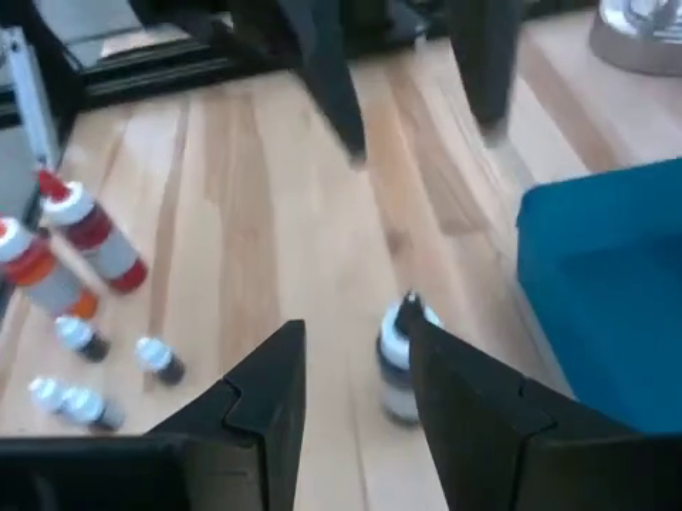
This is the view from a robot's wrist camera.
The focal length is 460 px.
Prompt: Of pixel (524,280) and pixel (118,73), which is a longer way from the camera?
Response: Pixel (118,73)

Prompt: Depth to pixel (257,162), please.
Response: About 44.3 cm

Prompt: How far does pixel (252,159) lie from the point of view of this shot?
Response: About 44.7 cm

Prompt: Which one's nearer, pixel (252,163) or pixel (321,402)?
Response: Pixel (321,402)

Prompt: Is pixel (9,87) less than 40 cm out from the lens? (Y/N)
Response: N

